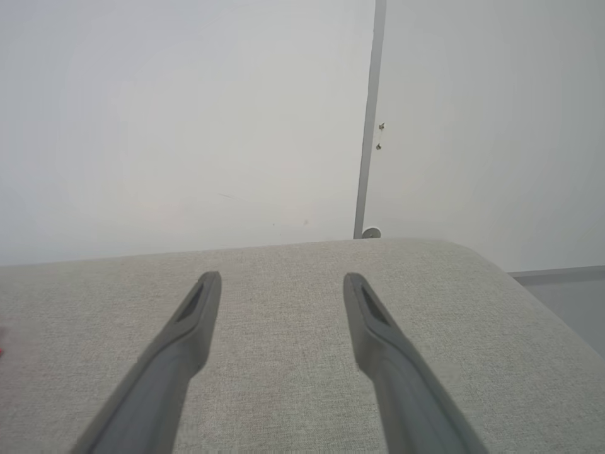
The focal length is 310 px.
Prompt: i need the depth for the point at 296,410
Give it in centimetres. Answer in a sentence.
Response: From the lens, the point at 296,410 is about 22.7 cm away.

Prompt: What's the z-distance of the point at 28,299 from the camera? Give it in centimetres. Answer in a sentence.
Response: Relative to the camera, the point at 28,299 sits at a depth of 32.3 cm.

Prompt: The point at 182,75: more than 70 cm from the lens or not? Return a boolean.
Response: False

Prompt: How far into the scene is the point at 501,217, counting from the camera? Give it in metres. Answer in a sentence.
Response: From the lens, the point at 501,217 is about 0.772 m away.

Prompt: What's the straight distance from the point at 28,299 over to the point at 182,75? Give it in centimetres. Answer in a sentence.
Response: The straight-line distance between the point at 28,299 and the point at 182,75 is 36.8 cm.

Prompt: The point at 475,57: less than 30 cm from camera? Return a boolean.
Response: False

